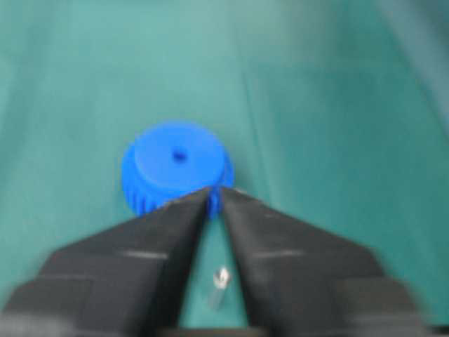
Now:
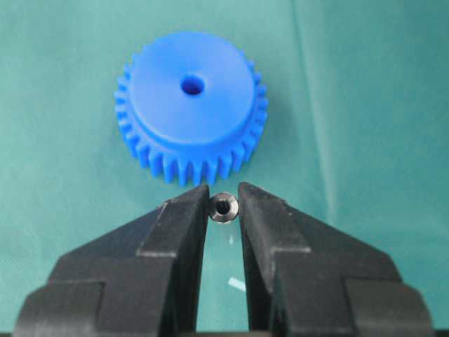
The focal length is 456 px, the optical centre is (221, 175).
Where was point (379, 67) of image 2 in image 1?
[313, 157]
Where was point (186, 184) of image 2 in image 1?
hidden
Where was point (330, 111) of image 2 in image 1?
[278, 183]
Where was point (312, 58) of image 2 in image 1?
[265, 151]
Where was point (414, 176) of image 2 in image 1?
[342, 228]
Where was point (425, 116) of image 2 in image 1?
[348, 190]
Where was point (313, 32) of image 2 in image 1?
[265, 135]
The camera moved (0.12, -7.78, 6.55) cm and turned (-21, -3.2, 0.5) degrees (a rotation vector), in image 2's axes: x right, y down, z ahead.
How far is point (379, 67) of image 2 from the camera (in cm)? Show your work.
Same point in image 1: (313, 157)
Lens distortion: small
With the camera's turn undone = (313, 157) rotated by (21, 3.2, -0.5) degrees = (349, -24)
Parallax in y = -24 - 67 = -91 px
Pixels from centre = -24 - 175 = -199 px
Depth = (focal length * move down - pixels from centre * move ahead) / parallax = (456 * (-7.78) - (-199) * 6.55) / (-91) = (-3547.68 - (-1303.45)) / (-91) = -2244.23 / (-91) = 24.7 cm
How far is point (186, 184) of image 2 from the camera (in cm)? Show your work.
Same point in image 1: hidden, so can't triangulate
Estimated depth ≈ 22.3 cm
